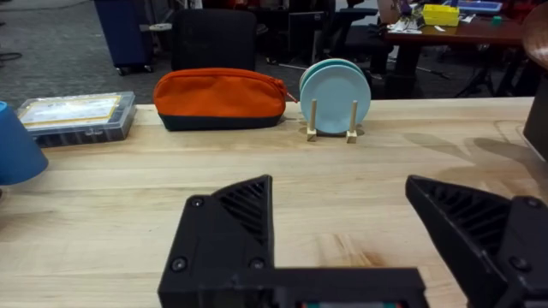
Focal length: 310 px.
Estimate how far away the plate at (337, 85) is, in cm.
50.3
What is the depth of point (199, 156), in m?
0.512
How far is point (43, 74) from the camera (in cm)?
289.9
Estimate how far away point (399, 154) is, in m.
0.506
